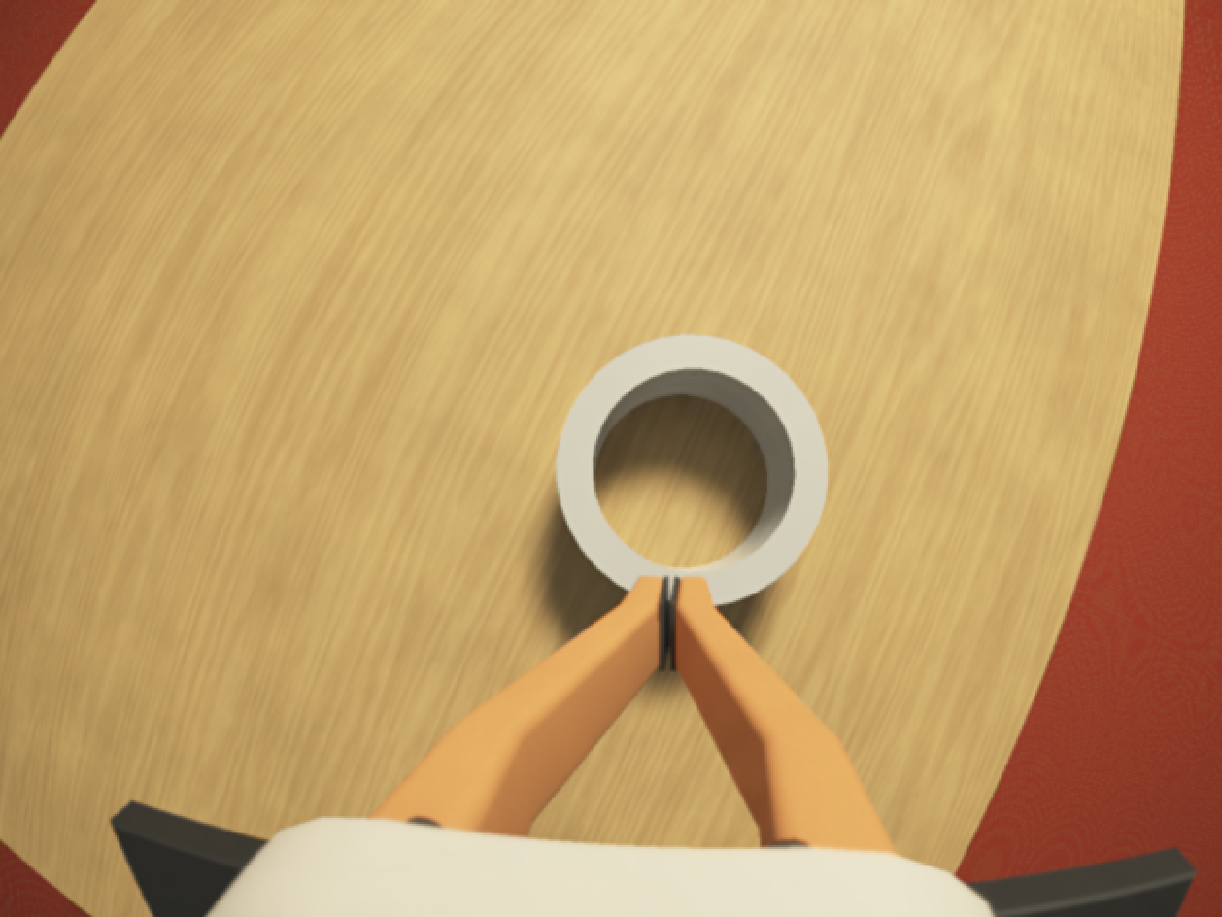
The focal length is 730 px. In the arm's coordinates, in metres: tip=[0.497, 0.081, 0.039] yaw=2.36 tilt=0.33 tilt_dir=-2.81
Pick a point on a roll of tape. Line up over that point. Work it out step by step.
Roll of tape: pixel (746, 399)
Where the gripper would land: (649, 587)
Offset right in the picture ≈ 0.039 m
Offset up in the picture ≈ 0.074 m
Picture right, in the arm's axes = (cos(yaw), sin(yaw)) = (cos(2.36), sin(2.36)) = (-0.710, 0.704)
Picture up, in the arm's axes = (-sin(yaw), cos(yaw)) = (-0.704, -0.710)
Move = offset right × picture right + offset up × picture up = 0.039 × (-0.710, 0.704) + 0.074 × (-0.704, -0.710) = (-0.080, -0.025) m
Target = tip + move = (0.497, 0.081) + (-0.080, -0.025) = (0.417, 0.056) m
Distance to move = √((-0.080)² + (-0.025)²) = 0.084 m
Lined up before the move (within 0.02 m)? 0.084 ≥ 0.02, so no
